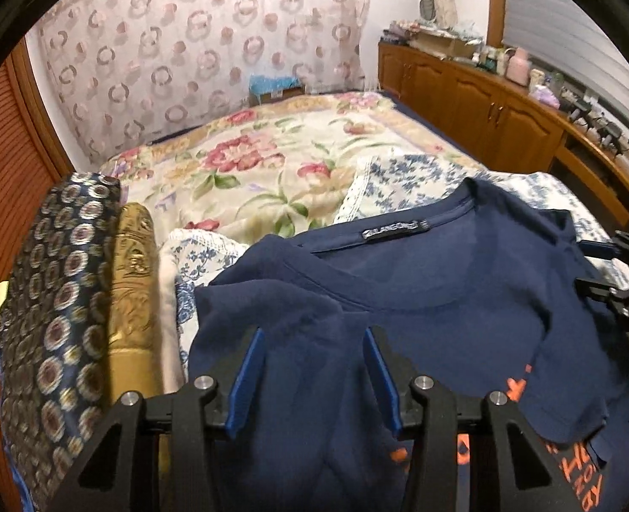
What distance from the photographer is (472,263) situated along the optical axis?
6.94 inches

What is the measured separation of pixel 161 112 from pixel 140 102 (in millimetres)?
182

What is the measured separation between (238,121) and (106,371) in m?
1.138

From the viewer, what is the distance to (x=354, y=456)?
0.315ft

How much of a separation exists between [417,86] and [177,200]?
1.666m

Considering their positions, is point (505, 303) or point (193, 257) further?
point (193, 257)

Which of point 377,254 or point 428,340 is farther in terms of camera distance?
point 377,254

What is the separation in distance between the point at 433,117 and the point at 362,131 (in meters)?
0.952

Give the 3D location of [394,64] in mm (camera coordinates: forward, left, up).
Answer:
(1499, -595, 1445)

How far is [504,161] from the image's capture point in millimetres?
1048

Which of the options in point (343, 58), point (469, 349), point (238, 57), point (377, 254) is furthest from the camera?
point (343, 58)

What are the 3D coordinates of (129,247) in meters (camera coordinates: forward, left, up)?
(0.133, 0.116, 0.006)

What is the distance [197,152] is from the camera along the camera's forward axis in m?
0.884

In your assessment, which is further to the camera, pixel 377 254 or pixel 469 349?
pixel 377 254

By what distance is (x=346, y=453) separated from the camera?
0.097 meters

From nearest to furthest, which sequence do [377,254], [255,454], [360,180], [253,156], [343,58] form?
[255,454]
[377,254]
[360,180]
[253,156]
[343,58]

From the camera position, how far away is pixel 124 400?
55 millimetres

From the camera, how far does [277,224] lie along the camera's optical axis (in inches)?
22.98

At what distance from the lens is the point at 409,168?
0.597m

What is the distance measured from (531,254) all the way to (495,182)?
11.6cm

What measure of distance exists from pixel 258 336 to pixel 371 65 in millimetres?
2225

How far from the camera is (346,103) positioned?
3.499 ft

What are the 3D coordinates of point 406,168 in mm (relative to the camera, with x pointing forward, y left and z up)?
(599, -230, 220)
